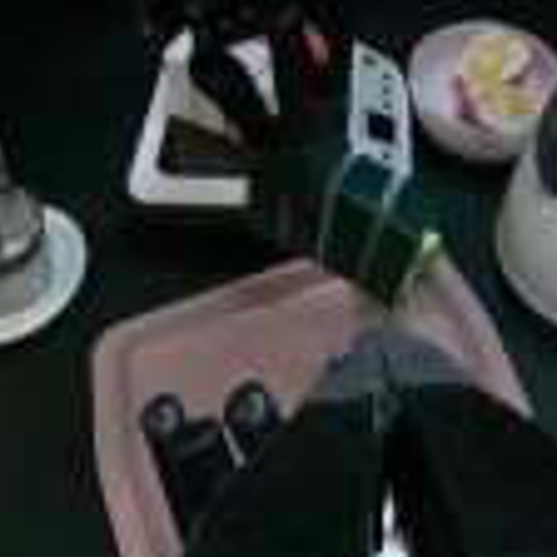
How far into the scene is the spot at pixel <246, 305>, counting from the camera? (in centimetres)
The distance from the camera to the spot at pixel <246, 305> is 45.5 cm.
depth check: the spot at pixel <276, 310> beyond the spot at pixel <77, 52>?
no
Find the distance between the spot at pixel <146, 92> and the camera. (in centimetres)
In this image, the depth of the spot at pixel <146, 92> is roughly 61.6 cm.
